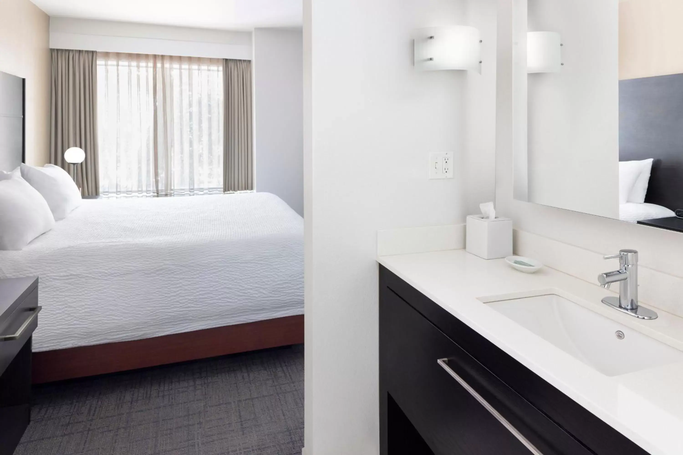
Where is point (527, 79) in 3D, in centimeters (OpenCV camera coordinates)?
(64, -51, 158)

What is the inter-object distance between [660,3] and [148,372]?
109 inches

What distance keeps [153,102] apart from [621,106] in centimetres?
535

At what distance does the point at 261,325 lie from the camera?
2617mm

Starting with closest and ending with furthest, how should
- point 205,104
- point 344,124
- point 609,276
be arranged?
1. point 609,276
2. point 344,124
3. point 205,104

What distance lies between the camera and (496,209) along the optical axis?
1.85 meters

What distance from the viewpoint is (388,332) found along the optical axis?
5.41 ft

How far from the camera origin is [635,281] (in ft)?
3.67

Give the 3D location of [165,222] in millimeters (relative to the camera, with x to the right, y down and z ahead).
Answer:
(-1155, -35, 3029)

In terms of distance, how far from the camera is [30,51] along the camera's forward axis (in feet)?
14.5

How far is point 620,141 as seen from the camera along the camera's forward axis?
1227 mm

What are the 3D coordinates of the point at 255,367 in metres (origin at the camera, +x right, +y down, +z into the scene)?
(-0.50, 0.81, 2.68)

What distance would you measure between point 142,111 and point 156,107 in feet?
0.57

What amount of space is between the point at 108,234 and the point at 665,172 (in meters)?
2.66

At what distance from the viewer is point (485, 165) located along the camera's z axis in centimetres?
182

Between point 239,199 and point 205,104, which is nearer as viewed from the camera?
point 239,199

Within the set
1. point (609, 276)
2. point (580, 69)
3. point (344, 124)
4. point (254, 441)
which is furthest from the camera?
point (254, 441)

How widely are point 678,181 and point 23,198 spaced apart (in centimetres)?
289

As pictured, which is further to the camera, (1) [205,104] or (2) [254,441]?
(1) [205,104]

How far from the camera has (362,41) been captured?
1.60 meters

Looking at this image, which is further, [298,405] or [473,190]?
[298,405]

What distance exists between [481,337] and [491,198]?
918 millimetres

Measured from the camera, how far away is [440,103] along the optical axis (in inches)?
67.7
